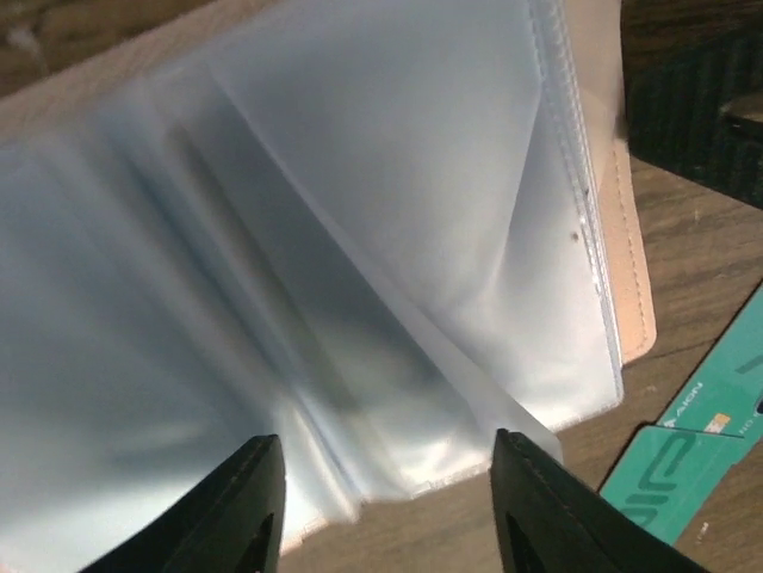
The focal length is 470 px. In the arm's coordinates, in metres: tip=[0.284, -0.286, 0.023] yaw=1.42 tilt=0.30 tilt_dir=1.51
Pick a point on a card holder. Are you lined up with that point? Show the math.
Card holder: at (359, 239)
Going straight down, the gripper lands at: (376, 432)
Error right in the image: about -0.003 m
Error up in the image: about 0.045 m
Image right, in the arm's axes = (cos(yaw), sin(yaw)) = (cos(1.42), sin(1.42)) = (0.150, 0.989)
Image up, in the arm's axes = (-sin(yaw), cos(yaw)) = (-0.989, 0.150)
Move = error right * image right + error up * image up = -0.003 * (0.150, 0.989) + 0.045 * (-0.989, 0.150) = (-0.045, 0.004) m
Target = tip + move = (0.284, -0.286) + (-0.045, 0.004) = (0.239, -0.282) m
Length of the move = sqrt((-0.045)^2 + 0.004^2) = 0.045 m
Lined up (within 0.02 m)? 0.045 >= 0.02, so no
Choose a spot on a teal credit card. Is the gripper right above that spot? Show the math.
Teal credit card: at (680, 458)
Going straight down, the gripper lands at: (376, 432)
Error right in the image: about 0.105 m
Error up in the image: about -0.044 m
Image right, in the arm's axes = (cos(yaw), sin(yaw)) = (cos(1.42), sin(1.42)) = (0.150, 0.989)
Image up, in the arm's axes = (-sin(yaw), cos(yaw)) = (-0.989, 0.150)
Move = error right * image right + error up * image up = 0.105 * (0.150, 0.989) + (-0.044) * (-0.989, 0.150) = (0.059, 0.097) m
Target = tip + move = (0.284, -0.286) + (0.059, 0.097) = (0.343, -0.189) m
Length of the move = sqrt(0.059^2 + 0.097^2) = 0.114 m
Lined up (within 0.02 m)? 0.114 >= 0.02, so no
